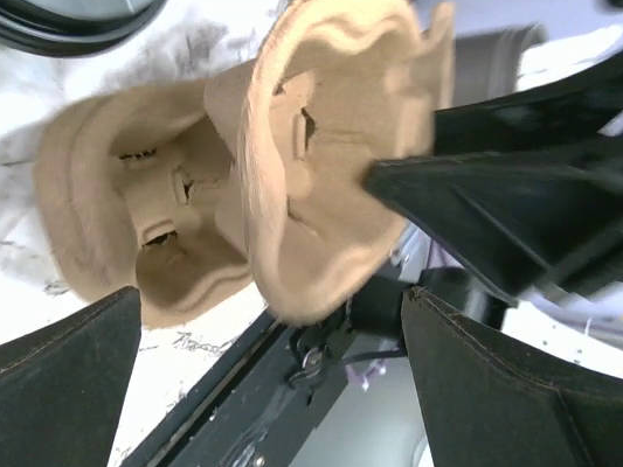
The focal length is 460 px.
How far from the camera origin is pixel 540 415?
0.07m

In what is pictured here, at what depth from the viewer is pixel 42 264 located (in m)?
0.23

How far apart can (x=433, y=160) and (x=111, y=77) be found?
0.604ft

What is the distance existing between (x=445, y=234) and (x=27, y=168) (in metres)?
0.20

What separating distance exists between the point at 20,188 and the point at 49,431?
171 millimetres

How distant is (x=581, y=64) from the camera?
1.266 feet

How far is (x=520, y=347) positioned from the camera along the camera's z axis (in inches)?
3.80

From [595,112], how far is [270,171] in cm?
14.8

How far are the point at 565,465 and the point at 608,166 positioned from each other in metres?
0.12

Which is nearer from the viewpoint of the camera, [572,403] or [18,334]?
[572,403]

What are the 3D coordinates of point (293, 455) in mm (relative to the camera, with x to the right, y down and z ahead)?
(-17, 214, 433)

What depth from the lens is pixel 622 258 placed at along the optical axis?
0.17 metres

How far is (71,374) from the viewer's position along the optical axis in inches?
3.92

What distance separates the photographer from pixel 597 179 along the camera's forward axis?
0.15 m

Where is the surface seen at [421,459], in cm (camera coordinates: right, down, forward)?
(16.3, 33.6, 67.7)

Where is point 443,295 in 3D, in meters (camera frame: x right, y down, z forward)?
(0.112, 0.053, 0.392)

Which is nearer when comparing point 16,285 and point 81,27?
point 81,27

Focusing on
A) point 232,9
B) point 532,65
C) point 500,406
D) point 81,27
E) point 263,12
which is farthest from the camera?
point 532,65

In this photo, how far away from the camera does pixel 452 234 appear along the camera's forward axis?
0.638 feet

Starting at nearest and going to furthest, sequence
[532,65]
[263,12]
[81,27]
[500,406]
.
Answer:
1. [500,406]
2. [81,27]
3. [263,12]
4. [532,65]

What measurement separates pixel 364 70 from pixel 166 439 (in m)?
0.28

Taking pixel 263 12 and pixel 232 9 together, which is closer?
pixel 232 9

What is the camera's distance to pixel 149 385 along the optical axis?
295 millimetres
